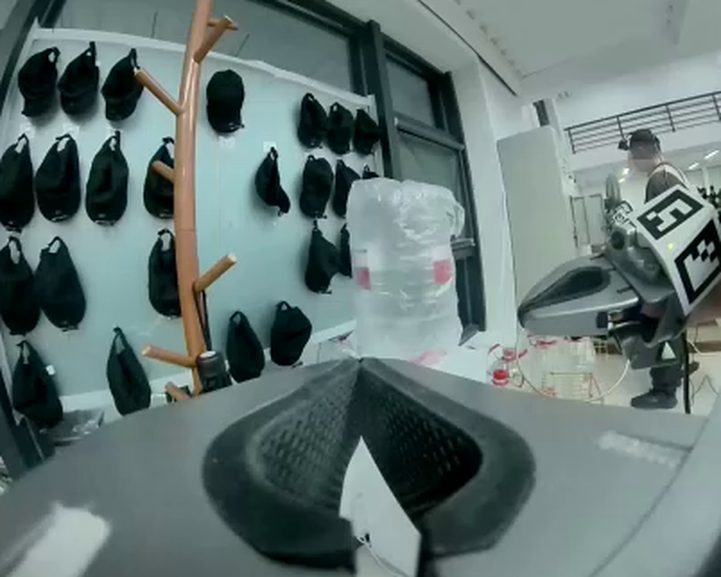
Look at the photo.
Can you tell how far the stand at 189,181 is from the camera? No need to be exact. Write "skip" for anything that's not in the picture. 35 centimetres
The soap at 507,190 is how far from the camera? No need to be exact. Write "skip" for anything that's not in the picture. skip
